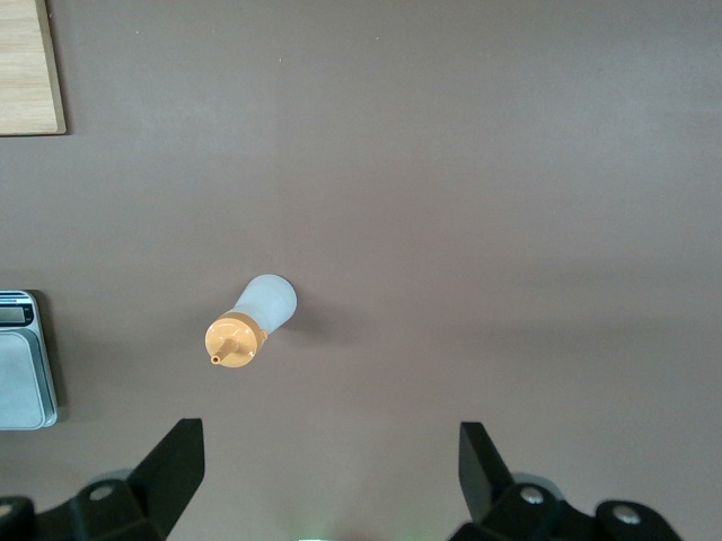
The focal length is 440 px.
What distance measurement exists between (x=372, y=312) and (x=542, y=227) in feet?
0.791

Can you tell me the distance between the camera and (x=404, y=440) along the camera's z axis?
0.622 meters

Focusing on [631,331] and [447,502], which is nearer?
[631,331]

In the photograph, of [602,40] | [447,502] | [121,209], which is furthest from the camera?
[447,502]

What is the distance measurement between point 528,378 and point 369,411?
0.734 feet

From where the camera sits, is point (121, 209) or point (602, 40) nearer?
point (602, 40)

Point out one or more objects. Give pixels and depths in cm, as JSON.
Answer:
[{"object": "sauce bottle", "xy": [249, 322], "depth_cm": 43.4}]

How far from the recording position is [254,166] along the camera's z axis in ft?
1.789

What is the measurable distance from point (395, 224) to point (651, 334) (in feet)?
1.206

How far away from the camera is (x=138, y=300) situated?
1.950 feet

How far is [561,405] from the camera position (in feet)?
1.965

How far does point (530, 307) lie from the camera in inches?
22.41

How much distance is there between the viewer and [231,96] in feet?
1.731

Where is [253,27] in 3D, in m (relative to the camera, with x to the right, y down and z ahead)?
(-0.130, -0.288, 0.509)

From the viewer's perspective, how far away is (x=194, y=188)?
0.556 m

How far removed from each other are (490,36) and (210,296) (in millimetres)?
475

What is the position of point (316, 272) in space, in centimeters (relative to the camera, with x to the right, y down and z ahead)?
(-6.2, 0.0, 57.2)

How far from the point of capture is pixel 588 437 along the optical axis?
60.8 centimetres
